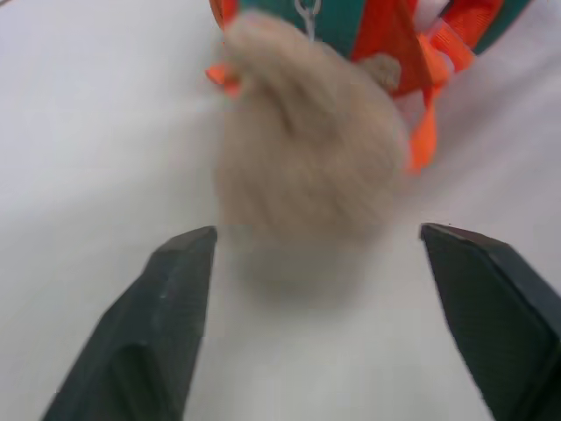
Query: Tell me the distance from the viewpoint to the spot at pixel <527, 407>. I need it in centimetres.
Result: Roughly 6.2 centimetres.
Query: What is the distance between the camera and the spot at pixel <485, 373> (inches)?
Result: Roughly 2.8 inches.
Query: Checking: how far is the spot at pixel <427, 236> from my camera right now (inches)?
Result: Roughly 3.9 inches.
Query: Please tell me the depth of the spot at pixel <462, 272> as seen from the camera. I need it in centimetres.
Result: Roughly 8.0 centimetres.
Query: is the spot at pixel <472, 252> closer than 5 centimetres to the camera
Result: No.
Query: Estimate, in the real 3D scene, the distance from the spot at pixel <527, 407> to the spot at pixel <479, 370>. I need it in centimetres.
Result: Roughly 1.2 centimetres.
